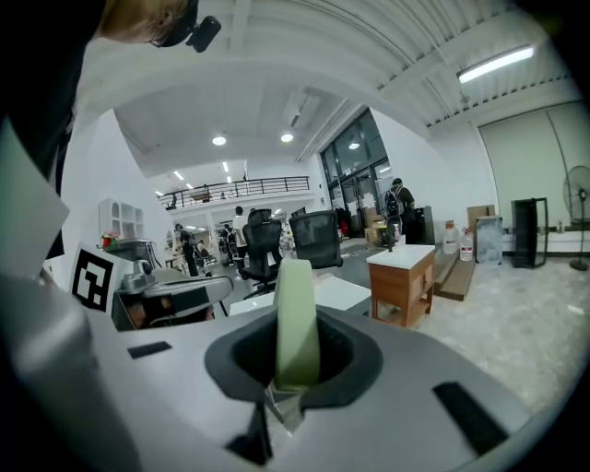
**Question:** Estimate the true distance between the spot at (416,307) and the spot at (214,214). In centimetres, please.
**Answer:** 698.5 centimetres

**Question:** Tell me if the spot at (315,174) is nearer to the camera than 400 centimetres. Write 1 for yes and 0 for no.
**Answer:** 0

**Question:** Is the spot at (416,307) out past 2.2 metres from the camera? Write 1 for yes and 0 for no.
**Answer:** 0

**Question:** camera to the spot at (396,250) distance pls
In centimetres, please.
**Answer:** 125.1 centimetres

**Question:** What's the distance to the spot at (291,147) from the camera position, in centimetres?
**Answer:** 643.1 centimetres

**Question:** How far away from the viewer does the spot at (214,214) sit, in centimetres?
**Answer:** 564.3 centimetres

